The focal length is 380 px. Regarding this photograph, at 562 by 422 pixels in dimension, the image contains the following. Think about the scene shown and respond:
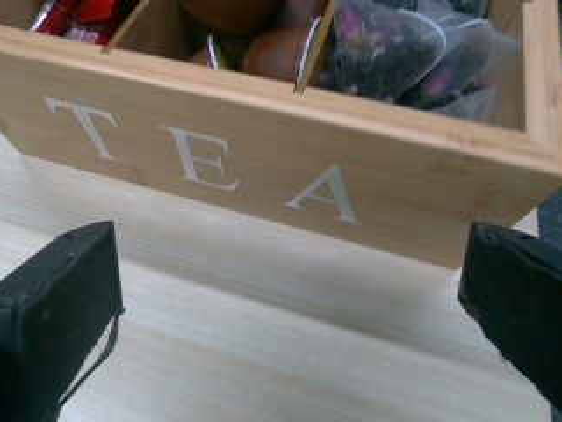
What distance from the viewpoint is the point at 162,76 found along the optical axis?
12.4 centimetres

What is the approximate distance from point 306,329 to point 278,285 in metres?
0.02

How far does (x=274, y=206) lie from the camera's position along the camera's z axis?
0.17m

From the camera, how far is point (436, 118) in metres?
0.12

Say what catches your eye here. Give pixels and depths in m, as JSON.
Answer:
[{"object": "box", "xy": [253, 167], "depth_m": 0.149}]

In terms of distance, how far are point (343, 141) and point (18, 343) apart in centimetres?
9.9

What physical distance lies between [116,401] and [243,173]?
0.10 m

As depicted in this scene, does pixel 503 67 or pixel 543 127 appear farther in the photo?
pixel 503 67

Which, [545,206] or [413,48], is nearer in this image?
[413,48]

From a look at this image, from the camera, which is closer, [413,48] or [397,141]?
[397,141]

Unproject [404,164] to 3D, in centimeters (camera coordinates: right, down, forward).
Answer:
(3.9, -1.5, 12.4)

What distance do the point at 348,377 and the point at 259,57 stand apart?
137mm

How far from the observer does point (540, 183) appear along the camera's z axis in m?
0.12

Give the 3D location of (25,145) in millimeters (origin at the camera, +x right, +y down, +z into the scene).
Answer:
(-131, -34, 187)

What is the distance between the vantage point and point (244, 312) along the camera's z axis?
161 mm

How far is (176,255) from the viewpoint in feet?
0.57

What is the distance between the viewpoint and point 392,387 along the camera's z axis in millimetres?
149

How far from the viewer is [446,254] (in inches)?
6.43
